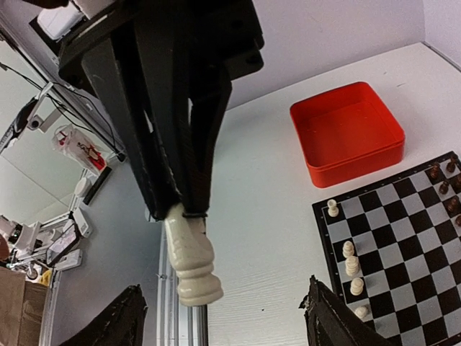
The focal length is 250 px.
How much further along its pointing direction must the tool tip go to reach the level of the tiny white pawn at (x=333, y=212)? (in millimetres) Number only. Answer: 229
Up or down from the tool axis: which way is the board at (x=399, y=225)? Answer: down
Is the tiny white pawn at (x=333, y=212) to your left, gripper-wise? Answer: Nope.
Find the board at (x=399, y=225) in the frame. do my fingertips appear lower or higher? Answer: Lower.
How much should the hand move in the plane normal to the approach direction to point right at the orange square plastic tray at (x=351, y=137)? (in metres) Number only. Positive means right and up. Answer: [+0.255, -0.046]
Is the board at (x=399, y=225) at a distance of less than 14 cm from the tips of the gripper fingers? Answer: Nope.
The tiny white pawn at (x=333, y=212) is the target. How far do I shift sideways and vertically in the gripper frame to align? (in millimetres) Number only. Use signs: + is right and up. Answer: [+171, -124]
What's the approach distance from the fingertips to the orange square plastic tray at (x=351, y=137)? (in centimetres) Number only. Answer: 36.7
